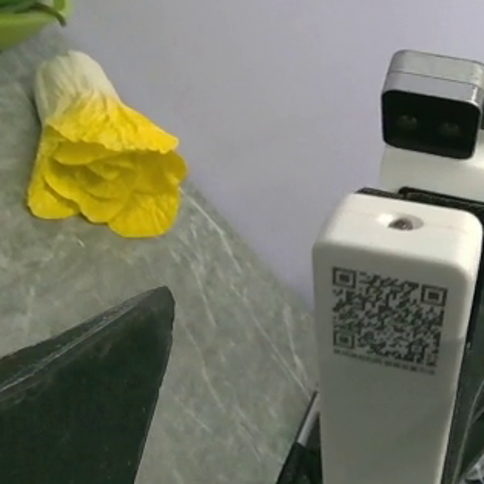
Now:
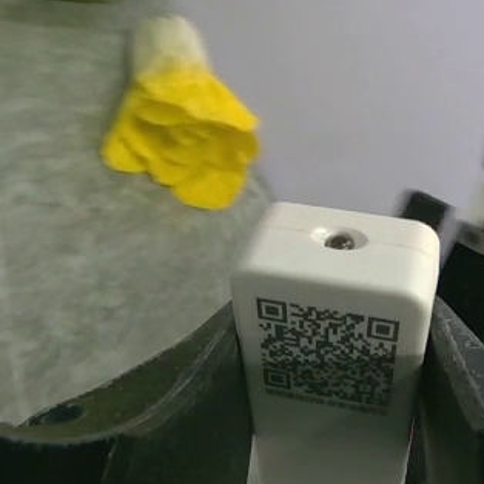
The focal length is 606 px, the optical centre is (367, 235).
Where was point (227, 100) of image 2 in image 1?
[142, 126]
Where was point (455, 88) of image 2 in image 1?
[368, 65]
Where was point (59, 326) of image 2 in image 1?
hidden
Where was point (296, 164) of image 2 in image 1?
[231, 172]
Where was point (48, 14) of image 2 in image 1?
out of view
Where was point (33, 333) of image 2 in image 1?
out of view
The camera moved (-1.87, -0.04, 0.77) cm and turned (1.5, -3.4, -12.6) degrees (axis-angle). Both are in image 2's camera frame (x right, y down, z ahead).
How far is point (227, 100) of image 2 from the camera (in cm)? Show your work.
Same point in image 1: (142, 126)
Lens distortion: small
Corrected for the turn = (142, 126) rotated by (-1.5, 3.4, 12.6) degrees = (209, 103)
Shift in x = 209 - 227 = -18 px
Pixels from centre = 209 - 367 = -158 px
Depth = (focal length * move right - pixels from centre * move ahead) / shift = (606 * (-1.87) - (-158) * 0.77) / (-18) = (-1133.22 - (-121.66)) / (-18) = -1011.56 / (-18) = 56.2 cm
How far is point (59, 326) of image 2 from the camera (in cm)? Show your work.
Same point in image 1: hidden, so can't triangulate
Depth: about 41.0 cm
